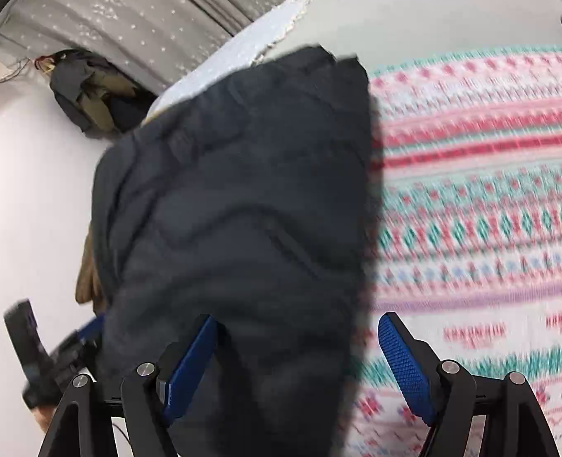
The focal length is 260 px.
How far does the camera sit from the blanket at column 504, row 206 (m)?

0.116 m

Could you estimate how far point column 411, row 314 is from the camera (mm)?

133 mm

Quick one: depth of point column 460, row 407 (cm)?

4.3 cm

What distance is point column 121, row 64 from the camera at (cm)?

141.3 cm

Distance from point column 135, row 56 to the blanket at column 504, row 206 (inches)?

90.0 in

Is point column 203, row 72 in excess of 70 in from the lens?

no

